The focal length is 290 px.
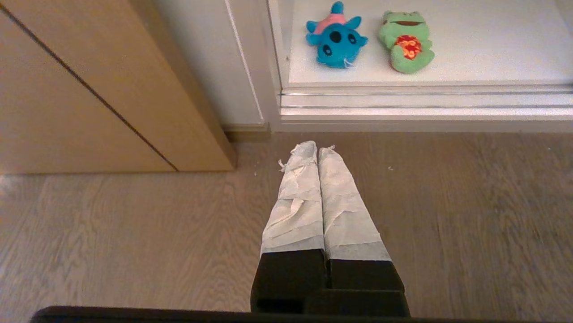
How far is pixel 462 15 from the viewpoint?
2.886 feet

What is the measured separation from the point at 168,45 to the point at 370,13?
0.726m

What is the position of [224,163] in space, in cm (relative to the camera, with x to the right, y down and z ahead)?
(-16.2, -0.6, 76.2)

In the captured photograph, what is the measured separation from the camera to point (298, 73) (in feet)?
2.783

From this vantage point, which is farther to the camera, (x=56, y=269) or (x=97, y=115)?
(x=56, y=269)

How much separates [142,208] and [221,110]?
14.11 inches

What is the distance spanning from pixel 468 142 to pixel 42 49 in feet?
3.114

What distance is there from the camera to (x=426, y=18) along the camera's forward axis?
88.6cm

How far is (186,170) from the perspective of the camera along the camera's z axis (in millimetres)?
816

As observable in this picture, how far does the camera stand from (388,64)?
83.1 cm

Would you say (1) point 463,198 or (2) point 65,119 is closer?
(2) point 65,119

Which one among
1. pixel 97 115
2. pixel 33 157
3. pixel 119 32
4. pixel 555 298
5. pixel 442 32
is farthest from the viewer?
pixel 442 32

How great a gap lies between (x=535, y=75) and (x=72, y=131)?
115.5 centimetres

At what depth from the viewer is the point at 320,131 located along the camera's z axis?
861 millimetres

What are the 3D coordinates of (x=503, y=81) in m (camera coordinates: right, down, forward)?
(0.591, -0.227, 0.779)

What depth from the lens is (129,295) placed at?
0.717 m

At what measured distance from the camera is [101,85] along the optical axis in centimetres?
47.6
